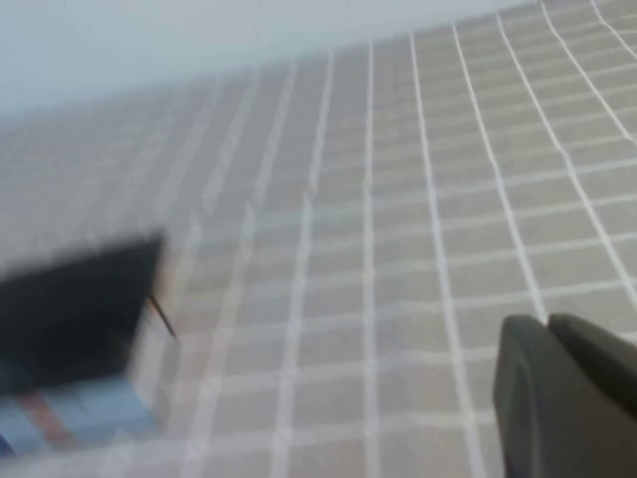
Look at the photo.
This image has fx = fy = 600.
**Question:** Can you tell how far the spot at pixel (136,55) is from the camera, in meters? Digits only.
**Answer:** 0.750

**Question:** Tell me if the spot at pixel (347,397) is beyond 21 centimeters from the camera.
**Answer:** Yes.

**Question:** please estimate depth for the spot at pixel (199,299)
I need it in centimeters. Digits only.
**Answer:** 40.8

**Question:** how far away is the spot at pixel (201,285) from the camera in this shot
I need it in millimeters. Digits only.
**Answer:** 420

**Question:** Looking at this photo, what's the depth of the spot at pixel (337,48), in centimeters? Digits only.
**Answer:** 74.1

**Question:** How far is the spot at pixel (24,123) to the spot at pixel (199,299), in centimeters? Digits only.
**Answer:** 49.5

